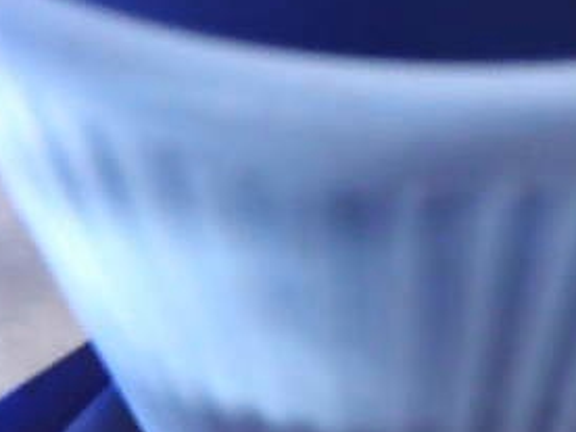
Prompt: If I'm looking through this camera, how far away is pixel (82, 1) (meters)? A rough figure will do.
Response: I'd estimate 0.09 m.

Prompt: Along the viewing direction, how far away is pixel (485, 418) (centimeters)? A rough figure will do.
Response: I'd estimate 6 cm.

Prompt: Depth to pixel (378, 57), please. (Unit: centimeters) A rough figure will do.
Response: 12 cm, roughly.

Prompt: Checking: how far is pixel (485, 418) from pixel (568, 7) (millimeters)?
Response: Estimated: 64 mm.

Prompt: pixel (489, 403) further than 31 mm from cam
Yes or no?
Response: Yes

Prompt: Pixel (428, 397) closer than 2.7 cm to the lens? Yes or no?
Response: No

